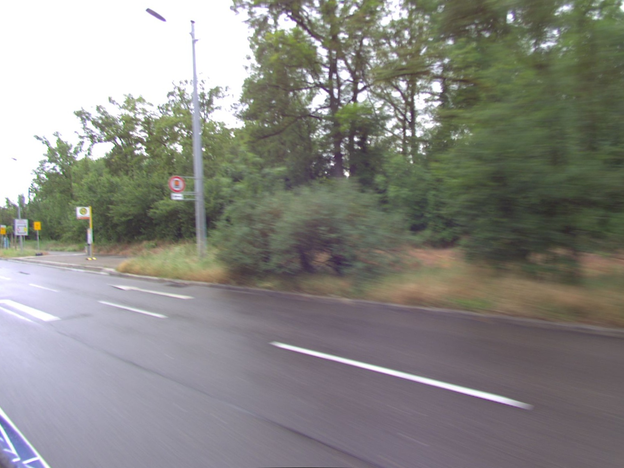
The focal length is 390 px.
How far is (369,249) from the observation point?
9013 millimetres

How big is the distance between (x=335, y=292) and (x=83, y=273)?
1432 cm

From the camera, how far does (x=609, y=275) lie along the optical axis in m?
6.91

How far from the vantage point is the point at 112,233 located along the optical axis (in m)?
32.5

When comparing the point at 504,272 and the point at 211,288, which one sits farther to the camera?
the point at 211,288

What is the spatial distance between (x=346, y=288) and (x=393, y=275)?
1402 millimetres

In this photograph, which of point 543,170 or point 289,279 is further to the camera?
point 289,279

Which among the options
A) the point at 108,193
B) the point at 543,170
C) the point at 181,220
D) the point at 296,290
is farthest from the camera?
the point at 108,193

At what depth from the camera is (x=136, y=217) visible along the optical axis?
96.3ft

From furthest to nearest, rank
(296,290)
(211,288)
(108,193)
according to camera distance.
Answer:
(108,193), (211,288), (296,290)

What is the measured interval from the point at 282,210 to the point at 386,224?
284 cm

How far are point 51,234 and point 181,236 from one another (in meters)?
31.6

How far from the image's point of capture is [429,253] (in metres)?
14.5

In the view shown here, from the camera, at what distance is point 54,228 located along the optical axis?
156ft

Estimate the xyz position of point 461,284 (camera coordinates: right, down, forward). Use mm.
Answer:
(2803, 918, 7308)

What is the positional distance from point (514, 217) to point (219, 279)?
7870 mm

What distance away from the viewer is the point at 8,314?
7.91 m

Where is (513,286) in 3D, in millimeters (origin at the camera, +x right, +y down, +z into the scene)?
(3493, 891, 6796)

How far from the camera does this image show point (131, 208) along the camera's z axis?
97.1 feet

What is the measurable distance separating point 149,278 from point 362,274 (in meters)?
8.69

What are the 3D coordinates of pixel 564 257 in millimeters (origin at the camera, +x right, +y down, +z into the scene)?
(4274, 387, 6637)

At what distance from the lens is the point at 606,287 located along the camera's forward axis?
6.31 m

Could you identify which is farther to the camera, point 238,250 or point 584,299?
point 238,250
